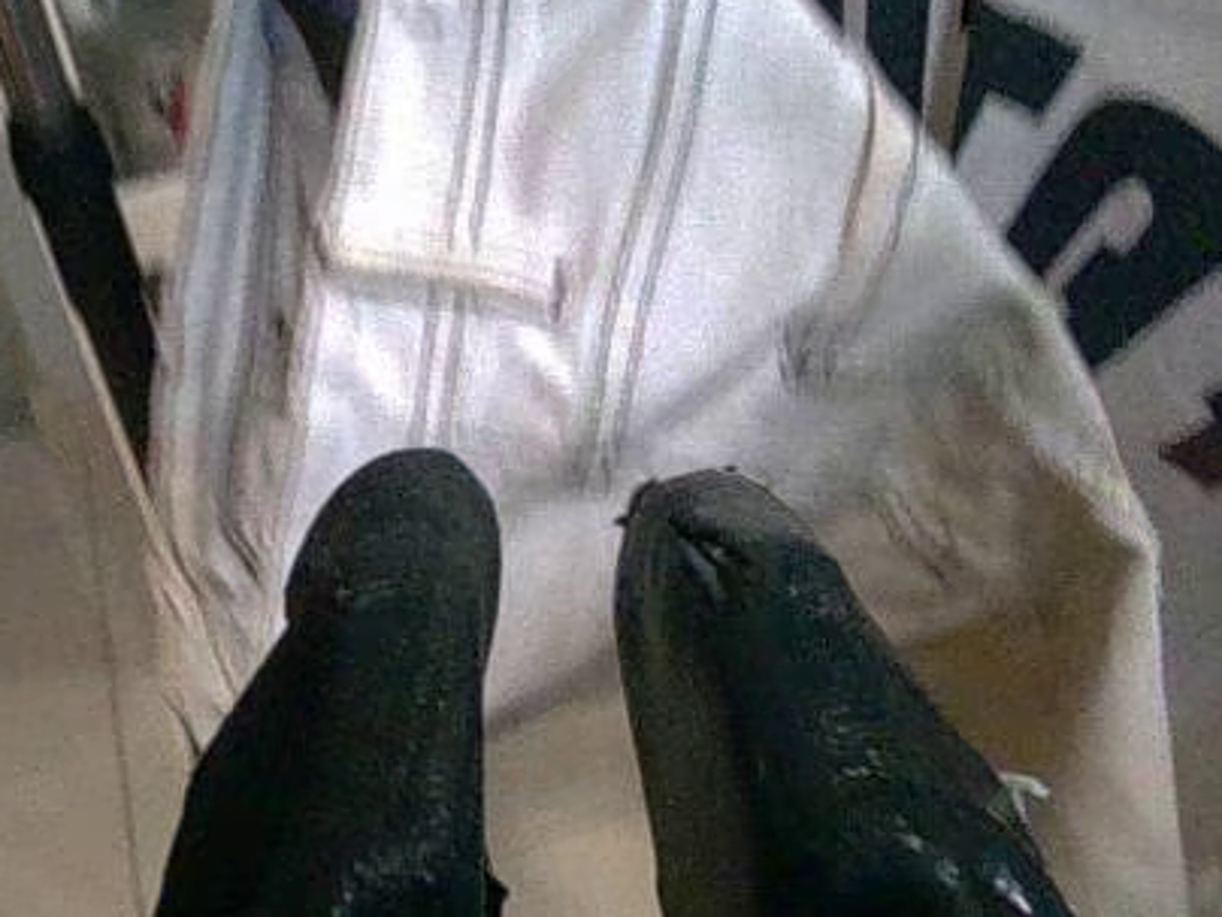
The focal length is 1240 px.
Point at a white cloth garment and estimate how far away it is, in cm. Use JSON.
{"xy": [615, 231], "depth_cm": 25.9}
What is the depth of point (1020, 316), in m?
0.259
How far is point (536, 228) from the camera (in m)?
0.264
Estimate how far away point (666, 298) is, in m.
0.259
